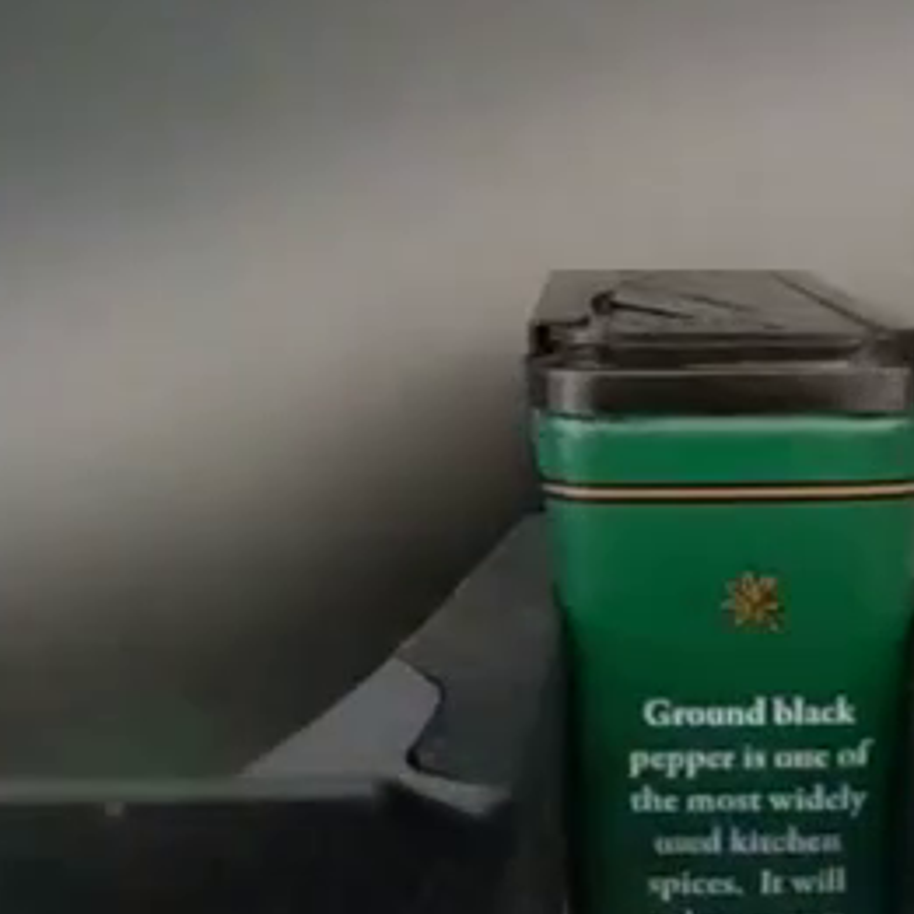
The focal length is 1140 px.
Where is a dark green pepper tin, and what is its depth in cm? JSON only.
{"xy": [733, 390], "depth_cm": 7.4}
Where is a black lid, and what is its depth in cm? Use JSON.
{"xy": [656, 344], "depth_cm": 7.5}
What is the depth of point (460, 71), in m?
0.18
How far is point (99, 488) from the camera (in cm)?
16.4
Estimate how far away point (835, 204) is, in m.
0.19
